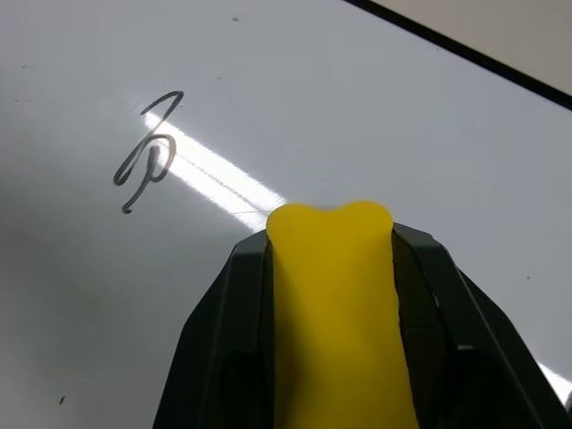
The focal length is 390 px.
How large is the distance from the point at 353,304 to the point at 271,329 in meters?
0.020

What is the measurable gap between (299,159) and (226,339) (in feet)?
0.229

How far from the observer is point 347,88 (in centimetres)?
12.6

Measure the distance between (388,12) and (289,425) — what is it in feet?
0.432

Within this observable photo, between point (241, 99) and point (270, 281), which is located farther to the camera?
point (241, 99)

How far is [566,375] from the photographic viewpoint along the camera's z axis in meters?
0.095

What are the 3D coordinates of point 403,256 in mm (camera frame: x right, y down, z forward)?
(25, 9, 83)

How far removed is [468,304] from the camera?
0.067 metres

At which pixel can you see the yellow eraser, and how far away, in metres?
[340,307], 0.086 metres

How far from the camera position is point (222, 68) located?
13.0cm

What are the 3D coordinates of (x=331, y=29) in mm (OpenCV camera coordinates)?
(16, -64, 132)

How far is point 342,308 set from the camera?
0.282 ft

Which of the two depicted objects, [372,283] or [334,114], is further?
[334,114]

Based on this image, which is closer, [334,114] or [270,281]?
[270,281]

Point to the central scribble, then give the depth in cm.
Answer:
[153, 152], 12.3 cm

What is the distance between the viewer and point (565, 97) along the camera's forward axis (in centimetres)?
12.3

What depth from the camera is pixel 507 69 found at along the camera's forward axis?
0.127m

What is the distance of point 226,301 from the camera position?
6.9 cm
